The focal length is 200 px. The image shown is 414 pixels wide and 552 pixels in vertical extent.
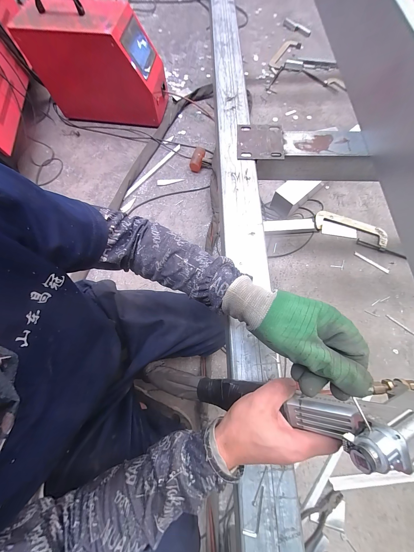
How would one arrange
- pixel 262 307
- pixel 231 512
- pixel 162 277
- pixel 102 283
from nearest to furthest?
1. pixel 262 307
2. pixel 162 277
3. pixel 102 283
4. pixel 231 512

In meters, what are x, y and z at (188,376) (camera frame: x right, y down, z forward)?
(-0.031, 0.171, 0.335)

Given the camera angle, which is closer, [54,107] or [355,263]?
[355,263]

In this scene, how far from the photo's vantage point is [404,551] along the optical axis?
585mm

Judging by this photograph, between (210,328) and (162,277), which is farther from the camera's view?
(210,328)

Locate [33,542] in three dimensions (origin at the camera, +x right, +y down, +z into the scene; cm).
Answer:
(-17.7, 27.3, 20.2)

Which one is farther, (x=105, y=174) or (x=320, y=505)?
(x=105, y=174)

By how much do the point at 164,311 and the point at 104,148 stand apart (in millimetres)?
1135

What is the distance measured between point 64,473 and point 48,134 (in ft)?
5.290

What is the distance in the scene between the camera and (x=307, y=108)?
49.92 inches

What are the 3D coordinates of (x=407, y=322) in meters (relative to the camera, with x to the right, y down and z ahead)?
(0.811, 0.189, 0.801)

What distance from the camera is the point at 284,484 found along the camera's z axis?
27.6 centimetres

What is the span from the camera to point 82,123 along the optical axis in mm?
1207

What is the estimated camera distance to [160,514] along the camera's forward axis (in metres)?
0.225

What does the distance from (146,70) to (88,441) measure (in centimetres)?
146.7

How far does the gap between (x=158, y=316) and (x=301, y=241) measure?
2.413 feet

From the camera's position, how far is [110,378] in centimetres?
38.6

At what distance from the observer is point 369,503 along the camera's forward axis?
616mm

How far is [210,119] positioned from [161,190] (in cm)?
58.0

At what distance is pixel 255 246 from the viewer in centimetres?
39.8

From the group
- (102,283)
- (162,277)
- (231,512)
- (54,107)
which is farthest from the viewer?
(54,107)

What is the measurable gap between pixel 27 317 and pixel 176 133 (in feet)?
4.225

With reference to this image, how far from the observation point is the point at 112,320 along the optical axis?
0.480 m
